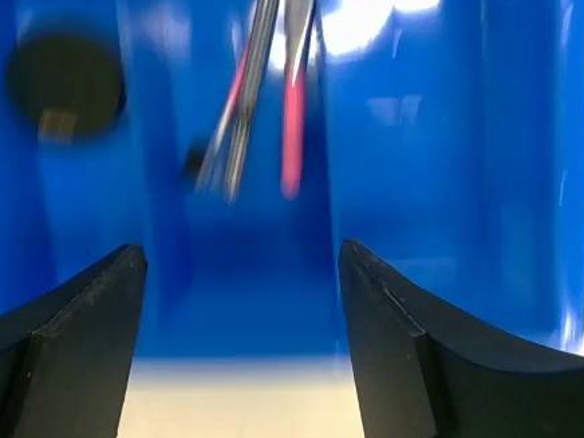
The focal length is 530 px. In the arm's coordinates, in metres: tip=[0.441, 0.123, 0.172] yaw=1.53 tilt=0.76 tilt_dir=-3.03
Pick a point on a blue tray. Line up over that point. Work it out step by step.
Blue tray: pixel (449, 149)
Going straight down, the gripper lands at: (286, 189)
Error right in the image ≈ 0.083 m
Error up in the image ≈ 0.020 m
Image right, in the arm's axes = (cos(yaw), sin(yaw)) = (cos(1.53), sin(1.53)) = (0.041, 0.999)
Image up, in the arm's axes = (-sin(yaw), cos(yaw)) = (-0.999, 0.041)
Move = error right · image right + error up · image up = 0.083 · (0.041, 0.999) + 0.020 · (-0.999, 0.041) = (-0.017, 0.084) m
New position = tip + move = (0.441, 0.123) + (-0.017, 0.084) = (0.424, 0.207) m
Length of the move = √((-0.017)² + 0.084²) = 0.086 m
Already lined up (within 0.02 m)? 0.086 ≥ 0.02, so no
